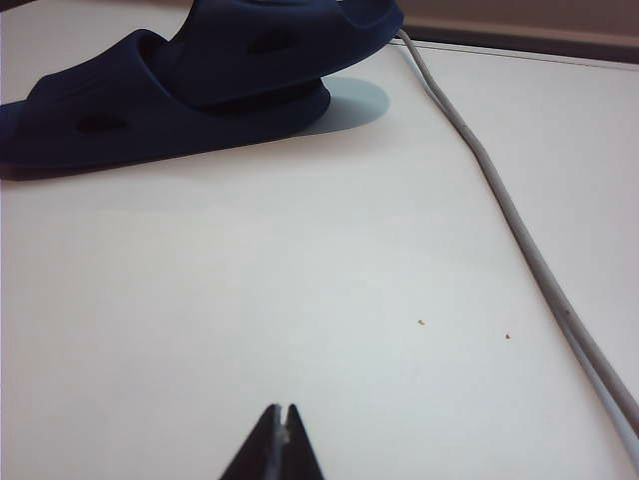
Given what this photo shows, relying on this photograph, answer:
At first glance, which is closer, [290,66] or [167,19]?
[290,66]

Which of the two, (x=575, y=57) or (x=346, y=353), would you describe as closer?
(x=346, y=353)

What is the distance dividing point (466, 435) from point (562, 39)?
20.11 inches

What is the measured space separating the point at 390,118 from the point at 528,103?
0.406 ft

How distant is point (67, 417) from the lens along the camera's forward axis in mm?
201

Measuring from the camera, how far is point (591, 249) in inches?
10.47

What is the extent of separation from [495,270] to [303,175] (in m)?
0.15

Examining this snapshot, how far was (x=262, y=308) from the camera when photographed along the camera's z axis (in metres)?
0.24

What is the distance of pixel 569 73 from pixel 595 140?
131mm

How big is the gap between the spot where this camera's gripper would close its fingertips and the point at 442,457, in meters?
0.12

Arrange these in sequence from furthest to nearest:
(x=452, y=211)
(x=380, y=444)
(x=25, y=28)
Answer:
(x=25, y=28), (x=452, y=211), (x=380, y=444)

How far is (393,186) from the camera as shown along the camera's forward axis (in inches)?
12.65

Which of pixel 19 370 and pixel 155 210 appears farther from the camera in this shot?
pixel 155 210

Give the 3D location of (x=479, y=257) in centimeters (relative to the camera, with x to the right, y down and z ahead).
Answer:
(9.0, 1.1, 26.6)

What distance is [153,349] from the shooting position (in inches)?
8.92

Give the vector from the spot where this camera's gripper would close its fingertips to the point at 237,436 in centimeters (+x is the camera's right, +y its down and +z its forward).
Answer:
(-2.8, 4.6, 9.6)

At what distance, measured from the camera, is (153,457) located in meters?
0.19

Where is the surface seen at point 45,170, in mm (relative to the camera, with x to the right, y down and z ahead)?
(-218, -53, 356)

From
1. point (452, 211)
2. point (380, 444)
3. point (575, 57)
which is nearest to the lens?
point (380, 444)

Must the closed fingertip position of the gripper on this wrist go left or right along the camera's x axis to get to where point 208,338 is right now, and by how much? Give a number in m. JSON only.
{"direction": "left", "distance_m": 0.050}

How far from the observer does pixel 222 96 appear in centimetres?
34.0

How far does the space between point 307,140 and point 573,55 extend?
0.32 metres

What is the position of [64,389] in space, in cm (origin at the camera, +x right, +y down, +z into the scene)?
(-12.1, 7.0, 21.2)

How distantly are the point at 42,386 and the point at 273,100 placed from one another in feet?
0.81

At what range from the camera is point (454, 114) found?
1.263ft

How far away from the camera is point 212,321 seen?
239 millimetres

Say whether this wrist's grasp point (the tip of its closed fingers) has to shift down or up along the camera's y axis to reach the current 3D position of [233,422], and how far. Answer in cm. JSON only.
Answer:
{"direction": "down", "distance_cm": 4.2}
